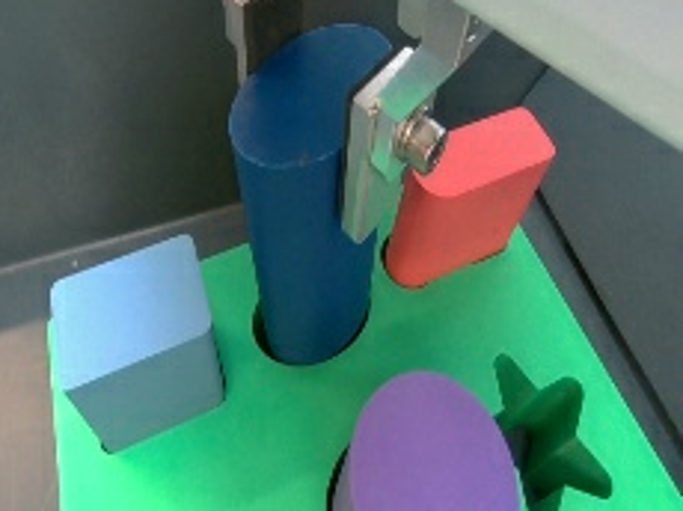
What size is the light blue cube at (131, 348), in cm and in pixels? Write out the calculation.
Real span ≈ 4.8 cm
Edge pixels: (58, 373), (210, 322)
Apparent span = √((210 − 58)² + (373 − 322)²) = 160 px
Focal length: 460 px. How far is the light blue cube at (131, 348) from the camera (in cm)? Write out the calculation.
Distance = focal length × real span ÷ apparent span = 460 × 4.8 ÷ 160 = 13.8 cm
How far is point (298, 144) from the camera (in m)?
0.130
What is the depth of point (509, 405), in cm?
22.1
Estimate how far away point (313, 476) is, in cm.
18.3
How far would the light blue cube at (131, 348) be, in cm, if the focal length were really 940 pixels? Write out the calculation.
Distance = focal length × real span ÷ apparent span = 940 × 4.8 ÷ 160 = 28.2 cm
